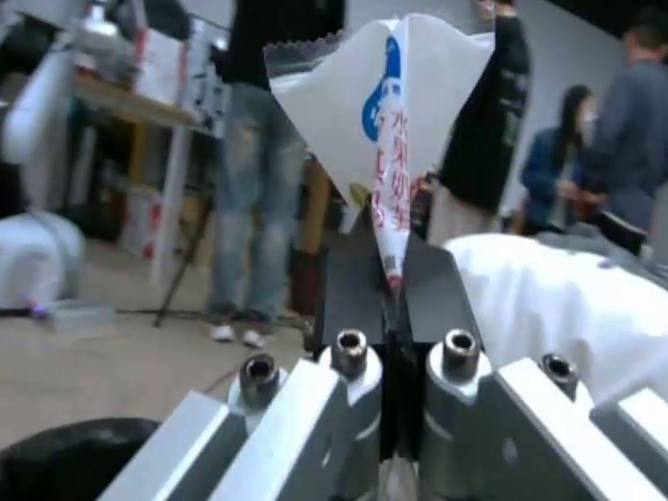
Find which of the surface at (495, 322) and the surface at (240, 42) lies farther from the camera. the surface at (240, 42)
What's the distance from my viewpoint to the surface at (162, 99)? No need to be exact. around 7 ft
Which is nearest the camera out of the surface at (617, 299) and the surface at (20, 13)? the surface at (617, 299)
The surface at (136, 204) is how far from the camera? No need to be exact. around 8 ft
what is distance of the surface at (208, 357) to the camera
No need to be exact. around 5 ft
